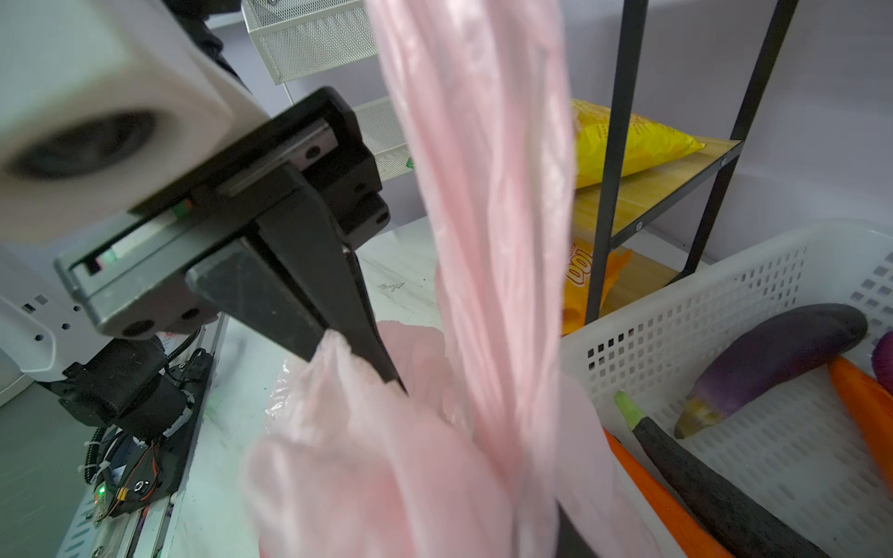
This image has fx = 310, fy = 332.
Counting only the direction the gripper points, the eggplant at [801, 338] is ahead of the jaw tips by 16.1 cm.
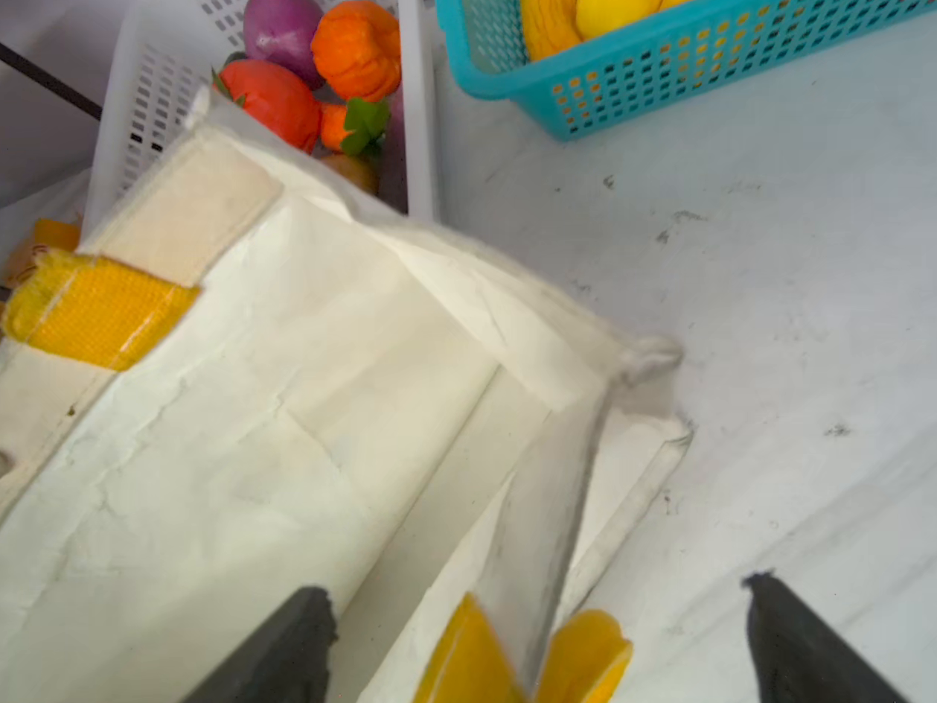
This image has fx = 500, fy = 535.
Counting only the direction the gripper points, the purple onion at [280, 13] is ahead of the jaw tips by 38.8 cm.
